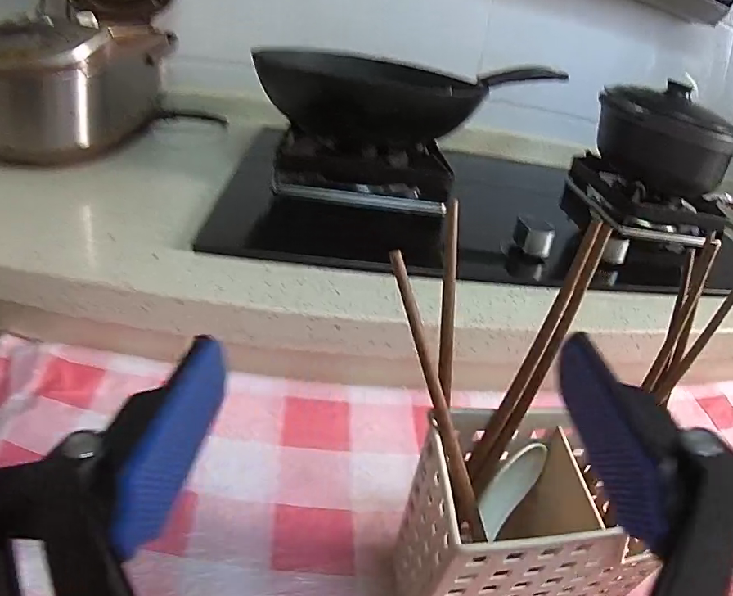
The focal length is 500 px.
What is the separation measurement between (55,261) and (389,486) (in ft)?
1.120

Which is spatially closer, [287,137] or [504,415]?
[504,415]

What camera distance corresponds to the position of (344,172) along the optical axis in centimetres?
57.8

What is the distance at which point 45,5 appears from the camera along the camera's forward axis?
28.01 inches

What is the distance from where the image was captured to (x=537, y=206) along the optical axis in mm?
677

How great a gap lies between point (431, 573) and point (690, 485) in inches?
7.12

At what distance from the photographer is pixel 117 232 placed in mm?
451

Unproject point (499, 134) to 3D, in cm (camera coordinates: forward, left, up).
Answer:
(91.2, -25.6, 31.0)

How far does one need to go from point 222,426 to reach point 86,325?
15.8 cm

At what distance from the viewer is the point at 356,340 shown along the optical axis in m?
0.413

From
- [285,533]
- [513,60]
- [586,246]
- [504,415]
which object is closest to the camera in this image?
[586,246]

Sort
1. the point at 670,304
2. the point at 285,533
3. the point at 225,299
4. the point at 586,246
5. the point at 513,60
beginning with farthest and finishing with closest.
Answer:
the point at 513,60, the point at 670,304, the point at 225,299, the point at 285,533, the point at 586,246

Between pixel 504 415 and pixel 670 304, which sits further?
pixel 670 304

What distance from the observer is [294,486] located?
14.31 inches

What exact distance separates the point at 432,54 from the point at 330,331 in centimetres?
64.9

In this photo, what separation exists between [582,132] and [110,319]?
921 mm

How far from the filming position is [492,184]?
0.727 metres

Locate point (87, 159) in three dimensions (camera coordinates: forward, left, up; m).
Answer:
(0.585, 0.378, 0.170)

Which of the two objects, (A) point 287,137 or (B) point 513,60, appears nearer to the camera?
(A) point 287,137

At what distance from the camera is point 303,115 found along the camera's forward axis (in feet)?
1.816

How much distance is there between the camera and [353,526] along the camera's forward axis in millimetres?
340

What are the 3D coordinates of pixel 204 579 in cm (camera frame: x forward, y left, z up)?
(28.3, 10.6, -18.8)

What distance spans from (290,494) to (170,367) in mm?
171
